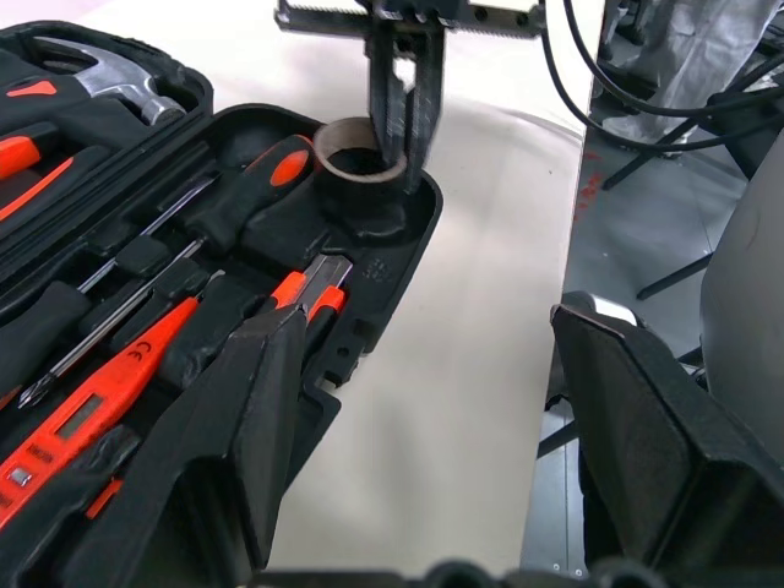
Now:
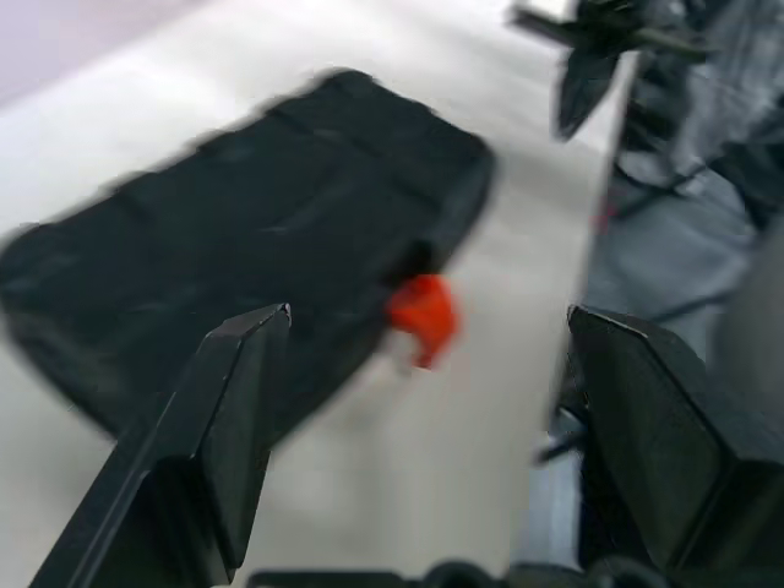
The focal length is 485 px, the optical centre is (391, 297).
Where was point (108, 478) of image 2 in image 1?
on the gripper
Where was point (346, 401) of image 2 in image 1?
hidden
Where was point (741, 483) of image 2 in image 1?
on the gripper
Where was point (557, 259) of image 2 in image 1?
[536, 233]
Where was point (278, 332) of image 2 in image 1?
on the gripper
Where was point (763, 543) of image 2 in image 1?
on the gripper
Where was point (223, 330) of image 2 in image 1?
on the gripper
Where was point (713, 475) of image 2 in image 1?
on the gripper
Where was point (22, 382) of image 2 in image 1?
out of view
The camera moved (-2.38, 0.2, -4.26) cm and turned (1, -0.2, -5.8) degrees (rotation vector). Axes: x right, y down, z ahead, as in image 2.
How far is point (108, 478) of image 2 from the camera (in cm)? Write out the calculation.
Match in image 1: it moves with the camera, so can't triangulate
Depth ≈ 5.7 cm
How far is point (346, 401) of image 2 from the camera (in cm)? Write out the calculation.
Match in image 1: hidden, so can't triangulate
Depth ≈ 23.1 cm
